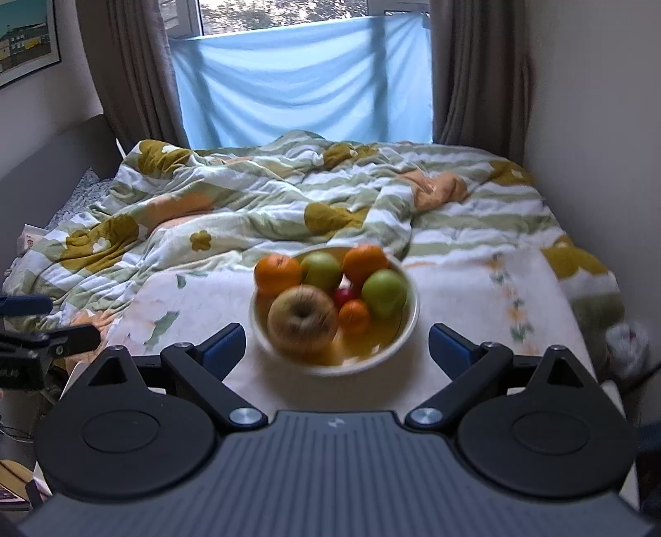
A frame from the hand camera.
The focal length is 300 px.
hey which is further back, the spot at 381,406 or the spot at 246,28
Seen from the camera, of the spot at 381,406 and the spot at 246,28 the further one is the spot at 246,28.
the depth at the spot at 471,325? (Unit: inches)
Seen from the camera, the spot at 471,325 lies at a depth of 13.4 inches.
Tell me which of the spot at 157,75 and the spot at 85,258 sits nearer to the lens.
Of the spot at 157,75 and the spot at 85,258, the one in front from the camera's view is the spot at 85,258.
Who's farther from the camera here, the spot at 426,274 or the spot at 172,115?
Of the spot at 426,274 and the spot at 172,115, the one sitting further away is the spot at 172,115.
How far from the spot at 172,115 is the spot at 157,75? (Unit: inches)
The direct distance between the spot at 157,75 and the spot at 172,115 works out to 9.3 inches.
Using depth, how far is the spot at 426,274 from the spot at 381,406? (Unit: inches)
Measured point to point, the spot at 426,274 and the spot at 381,406 are 8.2 inches apart.
